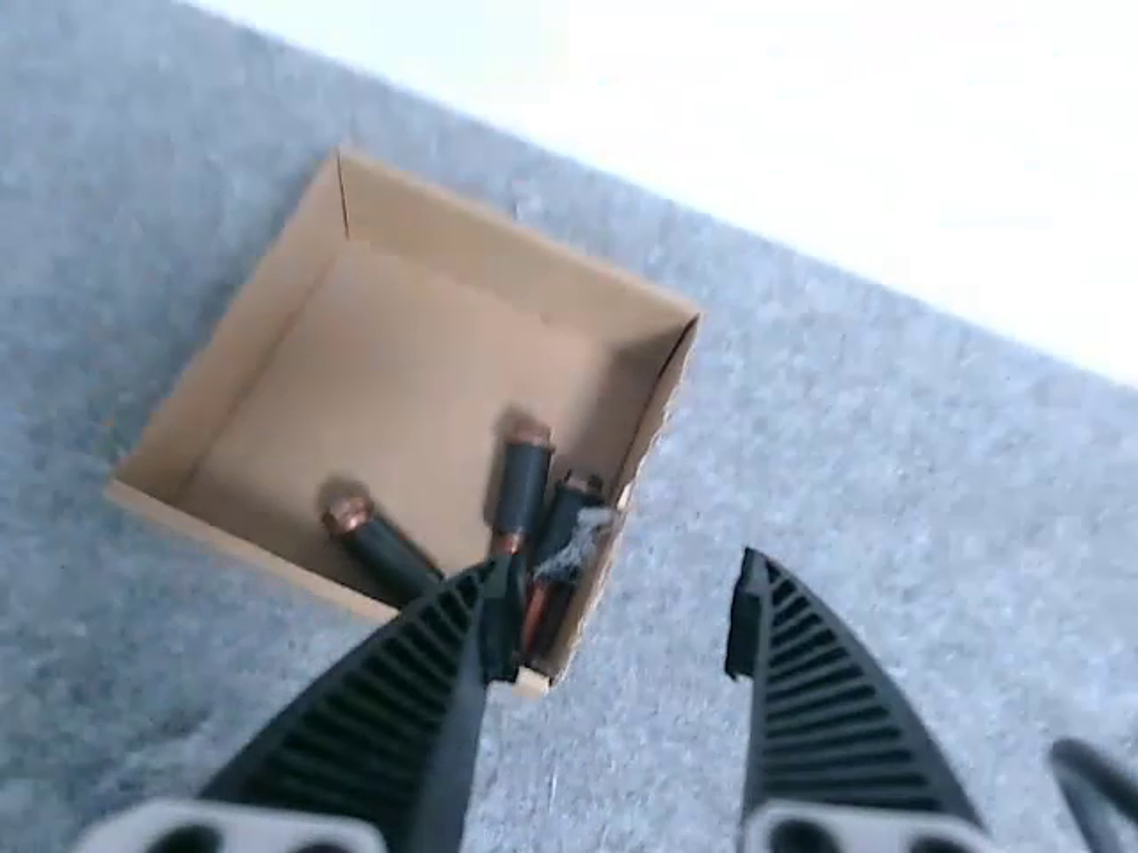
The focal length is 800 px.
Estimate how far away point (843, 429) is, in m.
0.360
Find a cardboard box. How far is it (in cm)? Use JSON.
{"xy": [404, 318], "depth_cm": 34.1}
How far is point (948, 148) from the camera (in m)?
0.319
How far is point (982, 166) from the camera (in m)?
0.320
